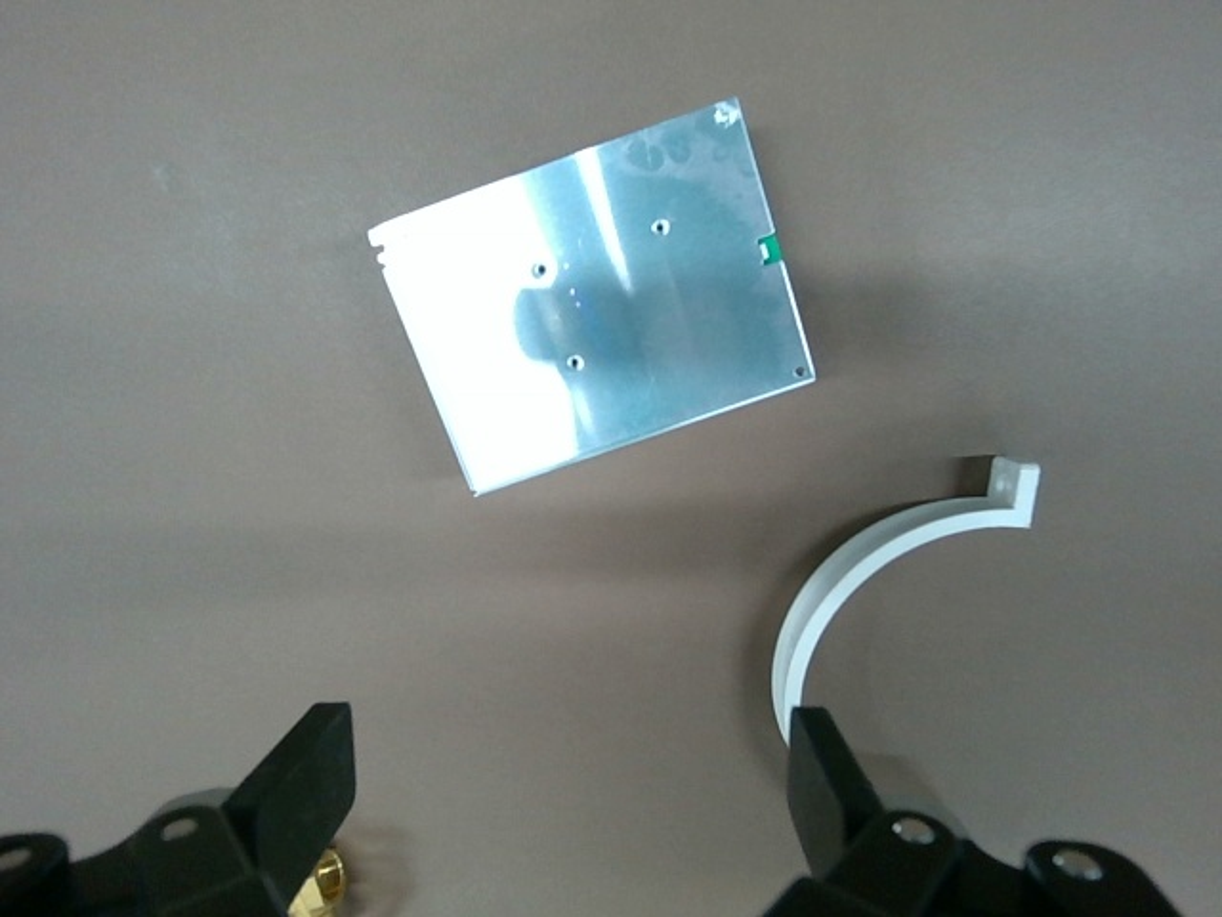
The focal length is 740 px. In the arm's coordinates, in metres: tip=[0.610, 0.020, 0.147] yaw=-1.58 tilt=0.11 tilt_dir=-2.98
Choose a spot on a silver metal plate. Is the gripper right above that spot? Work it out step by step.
Silver metal plate: at (596, 300)
Spot straight below the gripper: (585, 542)
Gap right in the picture ≈ 0.007 m
Gap up in the picture ≈ 0.099 m
Picture right, in the arm's axes = (cos(yaw), sin(yaw)) = (cos(-1.58), sin(-1.58)) = (-0.009, -1.000)
Picture up, in the arm's axes = (-sin(yaw), cos(yaw)) = (1.000, -0.009)
Move = gap right * picture right + gap up * picture up = 0.007 * (-0.009, -1.000) + 0.099 * (1.000, -0.009) = (0.099, -0.008) m
Target = tip + move = (0.610, 0.020) + (0.099, -0.008) = (0.709, 0.012) m
Distance to move = sqrt(0.099^2 + (-0.008)^2) = 0.099 m
Lined up (within 0.02 m)? 0.099 >= 0.02, so no
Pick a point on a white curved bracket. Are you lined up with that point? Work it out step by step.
White curved bracket: at (1007, 507)
Spot straight below the gripper: (585, 542)
Gap right in the picture ≈ 0.166 m
Gap up in the picture ≈ 0.019 m
Picture right, in the arm's axes = (cos(yaw), sin(yaw)) = (cos(-1.58), sin(-1.58)) = (-0.009, -1.000)
Picture up, in the arm's axes = (-sin(yaw), cos(yaw)) = (1.000, -0.009)
Move = gap right * picture right + gap up * picture up = 0.166 * (-0.009, -1.000) + 0.019 * (1.000, -0.009) = (0.018, -0.166) m
Target = tip + move = (0.610, 0.020) + (0.018, -0.166) = (0.628, -0.146) m
Distance to move = sqrt(0.018^2 + (-0.166)^2) = 0.167 m
Lined up (within 0.02 m)? 0.167 >= 0.02, so no
